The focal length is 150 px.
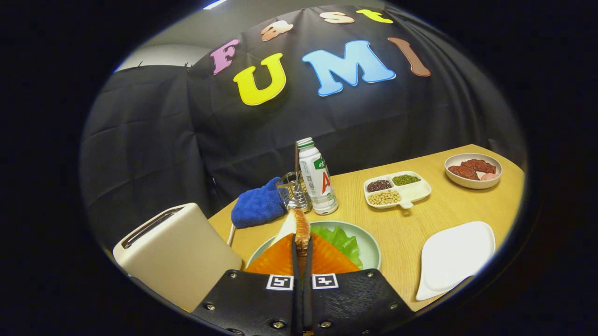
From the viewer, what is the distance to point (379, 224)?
25.5 cm

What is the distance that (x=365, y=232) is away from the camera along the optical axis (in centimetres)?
21.0

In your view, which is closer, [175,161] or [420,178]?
[420,178]

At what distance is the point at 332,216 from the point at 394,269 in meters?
0.217

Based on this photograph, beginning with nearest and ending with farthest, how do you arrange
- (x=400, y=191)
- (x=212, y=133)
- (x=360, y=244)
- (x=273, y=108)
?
(x=360, y=244), (x=400, y=191), (x=273, y=108), (x=212, y=133)

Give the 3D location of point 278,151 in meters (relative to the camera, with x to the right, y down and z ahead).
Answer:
(-0.123, -0.123, 0.728)

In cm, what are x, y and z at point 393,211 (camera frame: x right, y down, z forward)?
(18.7, 9.0, 27.1)

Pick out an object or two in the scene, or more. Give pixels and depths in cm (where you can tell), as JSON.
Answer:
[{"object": "blue mitt", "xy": [258, 206], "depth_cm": 41.3}, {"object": "cream toaster", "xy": [173, 252]}, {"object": "wooden table", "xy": [420, 219], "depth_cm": 20.9}, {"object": "white tray", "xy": [455, 256]}, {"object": "white bottle", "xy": [318, 177], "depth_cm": 34.0}, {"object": "wire holder", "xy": [294, 191]}]

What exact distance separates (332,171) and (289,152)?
0.223 meters

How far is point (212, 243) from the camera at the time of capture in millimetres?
182

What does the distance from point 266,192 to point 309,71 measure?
0.611 metres

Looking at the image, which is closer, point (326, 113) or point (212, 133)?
point (326, 113)

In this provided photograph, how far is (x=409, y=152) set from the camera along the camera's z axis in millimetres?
521

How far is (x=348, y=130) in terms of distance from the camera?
57.7cm

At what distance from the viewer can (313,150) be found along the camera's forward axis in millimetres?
336

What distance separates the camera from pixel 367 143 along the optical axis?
0.570 metres

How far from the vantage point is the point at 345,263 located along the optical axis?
0.272 feet

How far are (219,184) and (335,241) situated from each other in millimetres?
994
